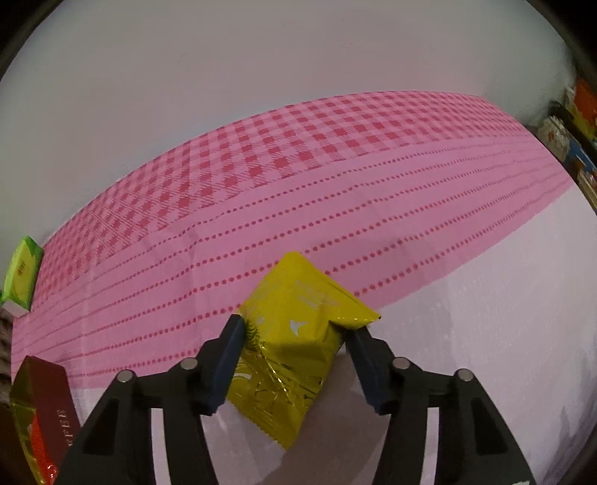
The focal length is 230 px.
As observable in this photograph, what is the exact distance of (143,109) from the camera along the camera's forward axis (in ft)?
0.682

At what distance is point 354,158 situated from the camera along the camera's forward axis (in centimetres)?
18.7

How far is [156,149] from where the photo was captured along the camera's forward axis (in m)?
0.265

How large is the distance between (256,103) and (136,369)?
0.335 metres

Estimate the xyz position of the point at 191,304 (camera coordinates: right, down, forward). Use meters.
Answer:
(-0.069, 0.032, 0.141)

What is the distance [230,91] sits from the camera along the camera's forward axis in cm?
23.9

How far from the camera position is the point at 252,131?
0.240 metres

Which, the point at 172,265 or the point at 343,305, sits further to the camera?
the point at 172,265

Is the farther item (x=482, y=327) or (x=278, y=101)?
(x=278, y=101)

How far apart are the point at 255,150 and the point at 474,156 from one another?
238 millimetres

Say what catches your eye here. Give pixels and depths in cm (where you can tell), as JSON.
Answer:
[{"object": "bedsheet", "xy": [336, 179], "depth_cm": 17.6}, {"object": "lime-green box", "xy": [23, 274]}, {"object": "maroon-and-gold coffee pack", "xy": [45, 410]}, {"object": "snack packet", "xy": [299, 336], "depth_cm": 9.2}]

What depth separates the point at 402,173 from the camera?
0.170m

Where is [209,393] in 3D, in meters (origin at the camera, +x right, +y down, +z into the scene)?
(-0.029, 0.046, 0.063)

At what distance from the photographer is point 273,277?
121 millimetres

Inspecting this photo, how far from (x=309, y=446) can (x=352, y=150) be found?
0.748 ft

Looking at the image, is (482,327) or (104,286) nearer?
(482,327)

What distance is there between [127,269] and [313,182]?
0.182 m

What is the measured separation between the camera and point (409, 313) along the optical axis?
4.55 inches
